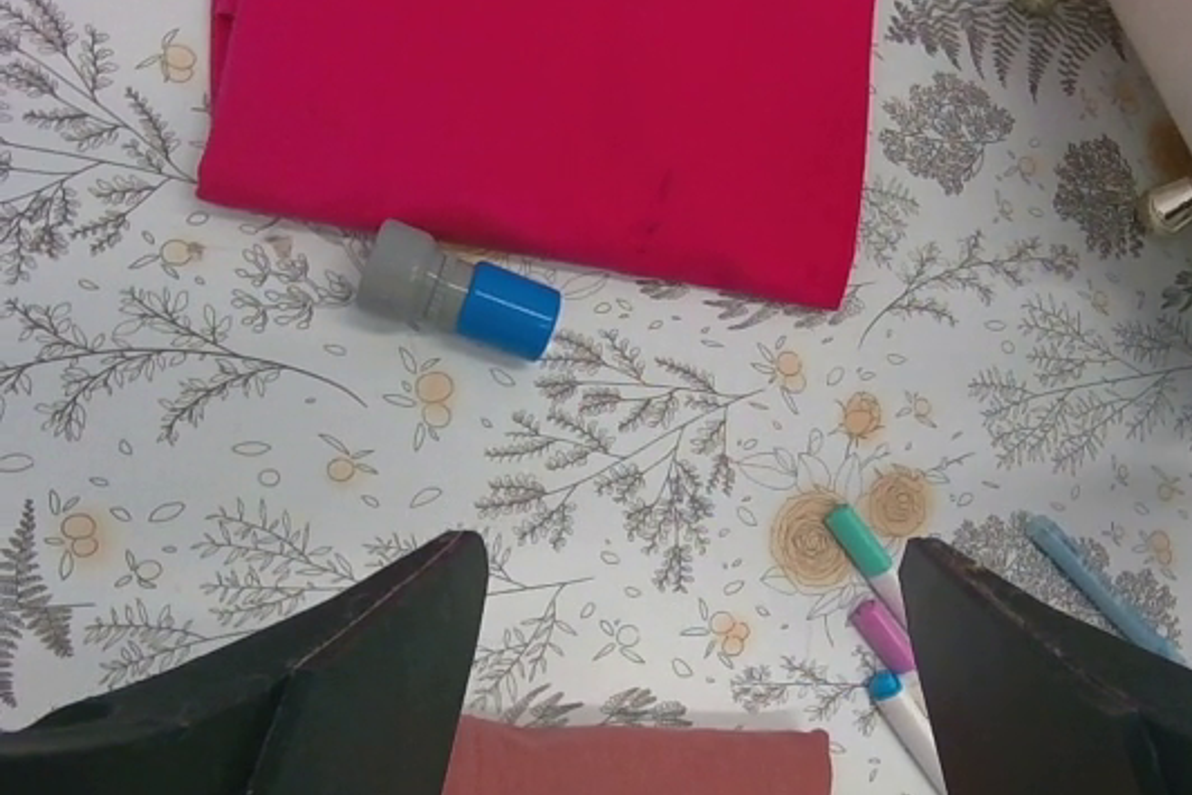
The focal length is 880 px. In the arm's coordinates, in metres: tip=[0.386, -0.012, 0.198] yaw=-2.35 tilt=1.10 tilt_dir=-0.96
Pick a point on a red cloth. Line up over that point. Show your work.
Red cloth: pixel (599, 83)
Spot straight below the gripper: (528, 586)
Gap right in the image ≈ 0.015 m
Gap up in the image ≈ 0.186 m
Image right, in the arm's axes = (cos(yaw), sin(yaw)) = (cos(-2.35), sin(-2.35)) = (-0.703, -0.711)
Image up, in the arm's axes = (-sin(yaw), cos(yaw)) = (0.711, -0.703)
Move = gap right × image right + gap up × image up = 0.015 × (-0.703, -0.711) + 0.186 × (0.711, -0.703) = (0.122, -0.141) m
Goal = tip + move = (0.386, -0.012) + (0.122, -0.141) = (0.508, -0.153) m
Distance to move = √(0.122² + (-0.141)²) = 0.186 m
Lined up already (within 0.02 m)? 0.186 ≥ 0.02, so no
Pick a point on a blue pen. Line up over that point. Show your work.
Blue pen: pixel (1043, 531)
Spot straight below the gripper: (528, 586)
Gap right in the image ≈ 0.220 m
Gap up in the image ≈ 0.028 m
Image right, in the arm's axes = (cos(yaw), sin(yaw)) = (cos(-2.35), sin(-2.35)) = (-0.703, -0.711)
Image up, in the arm's axes = (-sin(yaw), cos(yaw)) = (0.711, -0.703)
Move = gap right × image right + gap up × image up = 0.220 × (-0.703, -0.711) + 0.028 × (0.711, -0.703) = (-0.135, -0.176) m
Goal = tip + move = (0.386, -0.012) + (-0.135, -0.176) = (0.251, -0.188) m
Distance to move = √((-0.135)² + (-0.176)²) = 0.222 m
Lined up already (within 0.02 m)? 0.222 ≥ 0.02, so no
